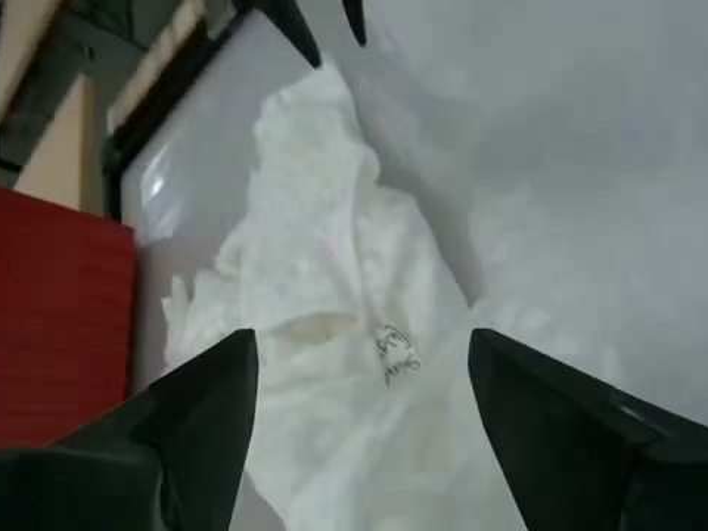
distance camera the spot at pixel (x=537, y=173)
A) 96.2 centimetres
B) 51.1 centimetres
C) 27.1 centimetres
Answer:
C) 27.1 centimetres
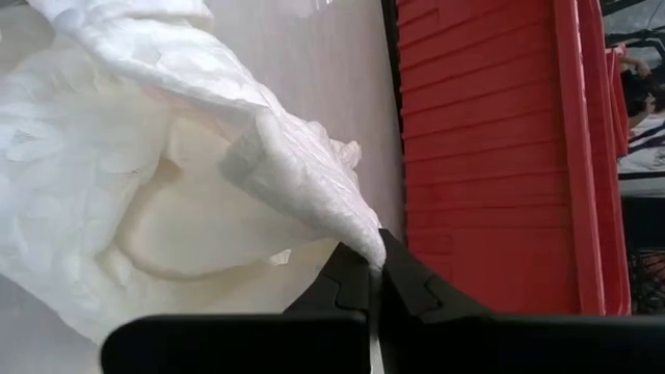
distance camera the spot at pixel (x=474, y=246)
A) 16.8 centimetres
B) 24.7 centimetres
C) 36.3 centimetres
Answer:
C) 36.3 centimetres
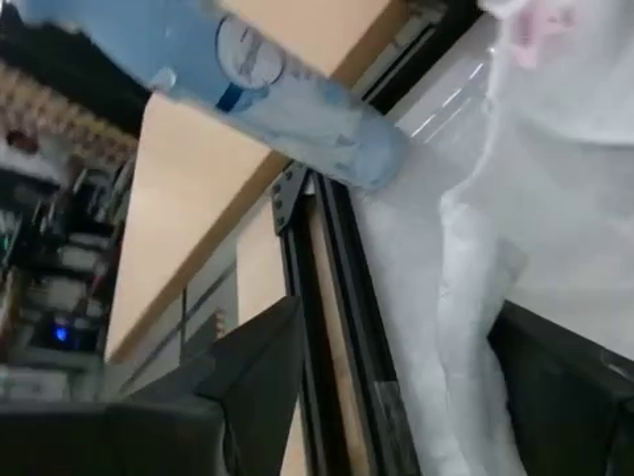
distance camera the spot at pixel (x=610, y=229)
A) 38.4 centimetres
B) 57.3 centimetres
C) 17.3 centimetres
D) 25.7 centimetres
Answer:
C) 17.3 centimetres
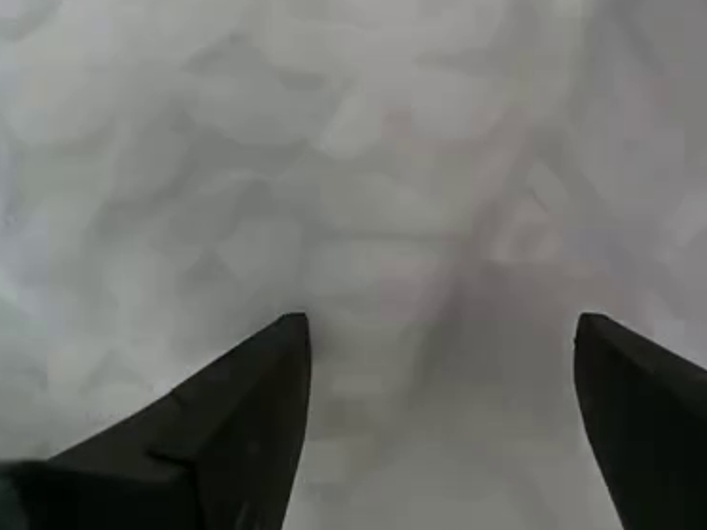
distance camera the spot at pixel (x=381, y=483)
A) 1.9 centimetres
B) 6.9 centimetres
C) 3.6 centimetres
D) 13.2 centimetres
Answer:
D) 13.2 centimetres
